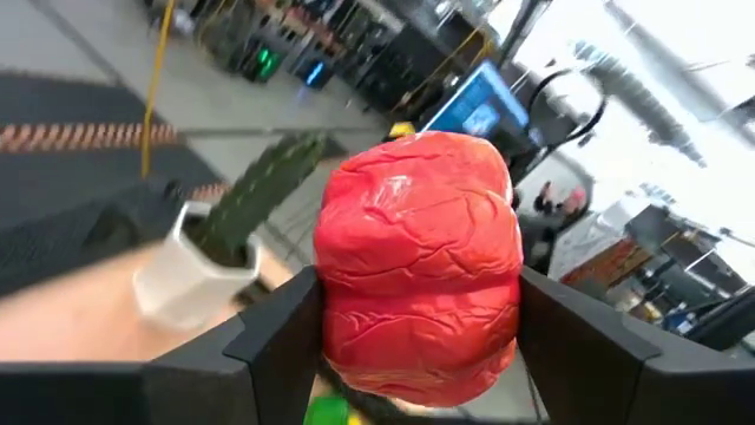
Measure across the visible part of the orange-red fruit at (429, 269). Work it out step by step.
Physical size ≈ 5.0 cm
Edge pixels: (321, 280), (522, 261)
Size in the image = √((522 − 321)² + (280 − 261)²) = 202 px
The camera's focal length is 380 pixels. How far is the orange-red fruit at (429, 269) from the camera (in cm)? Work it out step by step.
Distance from the camera = focal length × physical size ÷ size in the image = 380 × 5.0 ÷ 202 = 9.4 cm
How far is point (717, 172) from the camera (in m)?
3.710
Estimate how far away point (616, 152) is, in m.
4.340
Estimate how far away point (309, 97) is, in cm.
548.1
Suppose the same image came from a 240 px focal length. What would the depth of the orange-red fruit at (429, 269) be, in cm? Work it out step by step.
Distance from the camera = focal length × physical size ÷ size in the image = 240 × 5.0 ÷ 202 = 5.9 cm
